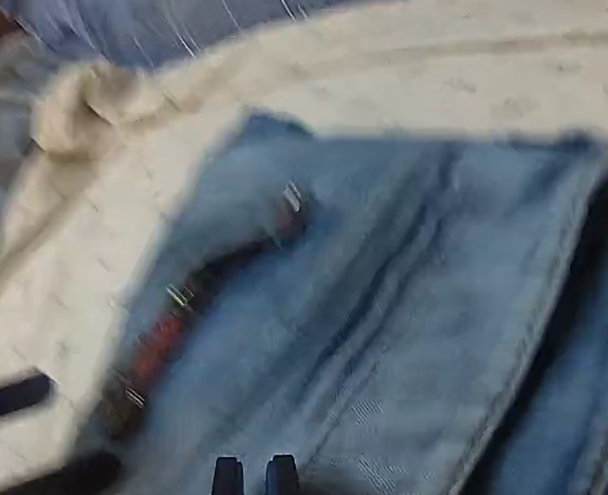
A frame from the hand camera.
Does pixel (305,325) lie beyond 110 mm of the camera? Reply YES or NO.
YES.

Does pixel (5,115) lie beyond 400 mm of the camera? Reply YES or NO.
YES.

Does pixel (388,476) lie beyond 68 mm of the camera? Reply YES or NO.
YES.

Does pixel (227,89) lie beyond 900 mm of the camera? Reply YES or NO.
NO.

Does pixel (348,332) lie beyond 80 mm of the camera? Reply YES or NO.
YES.

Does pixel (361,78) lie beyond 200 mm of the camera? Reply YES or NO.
YES.

